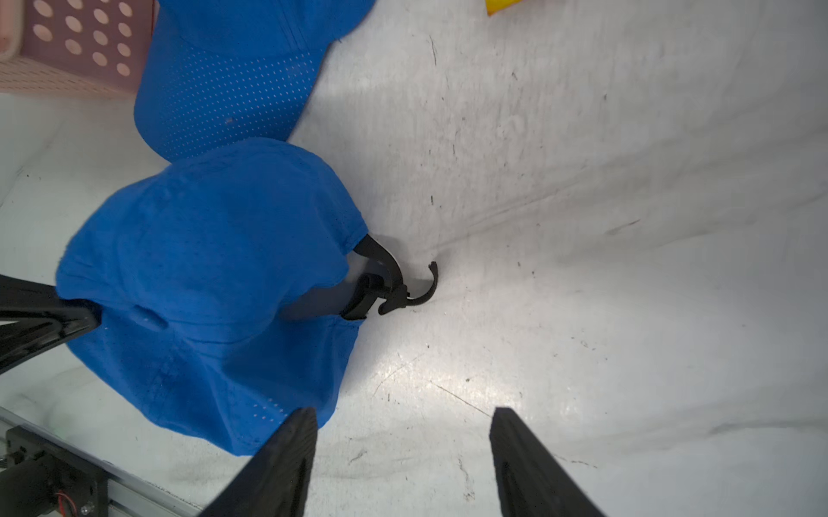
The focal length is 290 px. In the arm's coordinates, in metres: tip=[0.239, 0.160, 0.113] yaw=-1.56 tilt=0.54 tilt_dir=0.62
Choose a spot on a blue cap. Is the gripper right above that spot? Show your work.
Blue cap: at (214, 241)
Where the gripper would land: (453, 337)
Gap right in the picture: about -0.080 m
Gap up in the picture: about 0.056 m
Picture right, in the arm's axes = (cos(yaw), sin(yaw)) = (cos(-1.56), sin(-1.56)) = (0.011, -1.000)
Picture up, in the arm's axes = (-sin(yaw), cos(yaw)) = (1.000, 0.011)
Move = gap right * picture right + gap up * picture up = -0.080 * (0.011, -1.000) + 0.056 * (1.000, 0.011) = (0.055, 0.081) m
New position = tip + move = (0.239, 0.160) + (0.055, 0.081) = (0.294, 0.241) m
Length of the move = sqrt(0.055^2 + 0.081^2) = 0.098 m
Lined up (within 0.02 m)? 0.098 >= 0.02, so no
